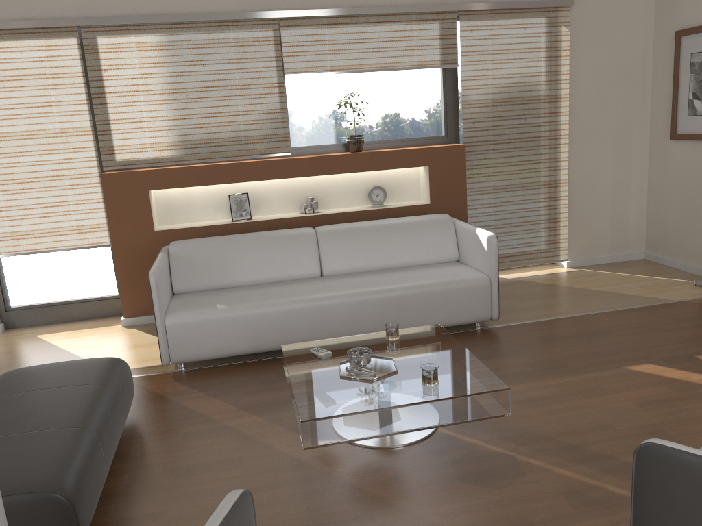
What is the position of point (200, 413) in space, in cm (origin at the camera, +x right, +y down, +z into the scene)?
(-80, 80, 322)

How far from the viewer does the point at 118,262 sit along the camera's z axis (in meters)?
4.72

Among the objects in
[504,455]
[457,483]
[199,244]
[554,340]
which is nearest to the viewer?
[457,483]

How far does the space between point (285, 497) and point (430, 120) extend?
3.75 m

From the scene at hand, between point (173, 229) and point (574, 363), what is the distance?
121 inches

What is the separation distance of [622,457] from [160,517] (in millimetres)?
1895

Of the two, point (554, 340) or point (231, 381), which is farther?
point (554, 340)

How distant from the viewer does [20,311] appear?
195 inches

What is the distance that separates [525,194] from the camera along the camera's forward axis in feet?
17.6

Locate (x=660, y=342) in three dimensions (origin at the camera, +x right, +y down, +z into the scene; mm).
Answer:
(1900, 486, 3731)

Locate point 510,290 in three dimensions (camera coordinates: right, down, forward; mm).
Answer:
(1321, 224, 5040)

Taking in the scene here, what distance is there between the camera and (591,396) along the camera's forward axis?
3094 mm

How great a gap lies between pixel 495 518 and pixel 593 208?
13.1 ft

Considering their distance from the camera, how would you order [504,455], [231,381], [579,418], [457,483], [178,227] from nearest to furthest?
[457,483] → [504,455] → [579,418] → [231,381] → [178,227]

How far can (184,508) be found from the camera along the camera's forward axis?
242cm

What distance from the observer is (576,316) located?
14.1ft

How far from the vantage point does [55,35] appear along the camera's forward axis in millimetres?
4381

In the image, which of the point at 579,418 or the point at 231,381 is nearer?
the point at 579,418

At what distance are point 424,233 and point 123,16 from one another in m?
2.73

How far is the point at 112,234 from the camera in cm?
467

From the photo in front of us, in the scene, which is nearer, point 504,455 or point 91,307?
point 504,455

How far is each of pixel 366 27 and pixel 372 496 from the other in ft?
12.1

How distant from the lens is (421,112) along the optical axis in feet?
17.4
